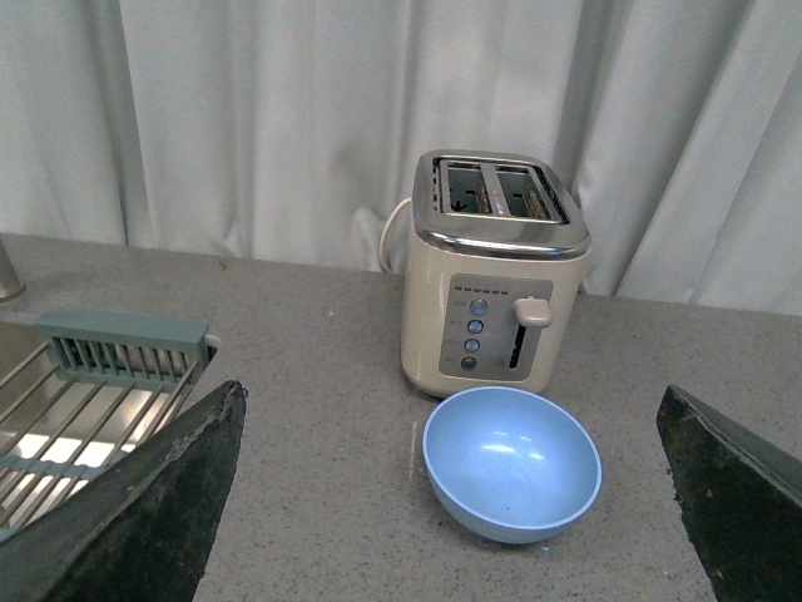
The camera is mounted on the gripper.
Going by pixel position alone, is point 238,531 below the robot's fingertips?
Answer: yes
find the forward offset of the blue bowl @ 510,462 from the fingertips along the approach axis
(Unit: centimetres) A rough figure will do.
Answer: 23 cm
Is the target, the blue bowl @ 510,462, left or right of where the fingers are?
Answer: right
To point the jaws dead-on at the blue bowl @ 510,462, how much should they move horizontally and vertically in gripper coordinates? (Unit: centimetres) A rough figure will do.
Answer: 9 cm to the right, 27 cm down
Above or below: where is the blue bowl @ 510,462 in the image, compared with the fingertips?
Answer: below
